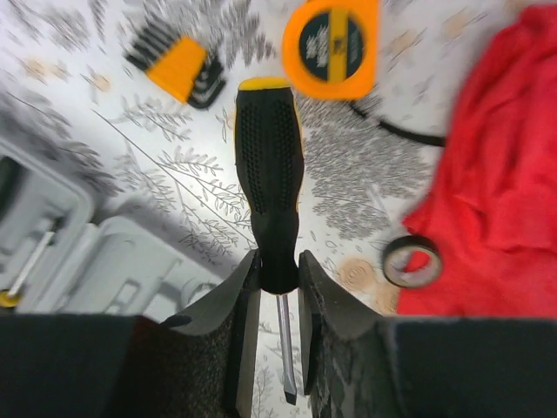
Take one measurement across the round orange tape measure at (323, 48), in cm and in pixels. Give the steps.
Actual size ≈ 5.6 cm
Opposite edges: (282, 47), (376, 50)
Apparent size = √((376 − 282)² + (50 − 47)²) = 94 px
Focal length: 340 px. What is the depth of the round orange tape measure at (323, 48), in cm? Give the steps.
Depth = focal length × actual size / apparent size = 340 × 5.6 / 94 = 20.3 cm
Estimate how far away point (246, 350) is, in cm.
7.7
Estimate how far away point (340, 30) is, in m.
0.198
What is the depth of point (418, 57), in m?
0.223
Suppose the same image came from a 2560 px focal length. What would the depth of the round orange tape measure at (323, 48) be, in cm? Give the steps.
Depth = focal length × actual size / apparent size = 2560 × 5.6 / 94 = 152.5 cm
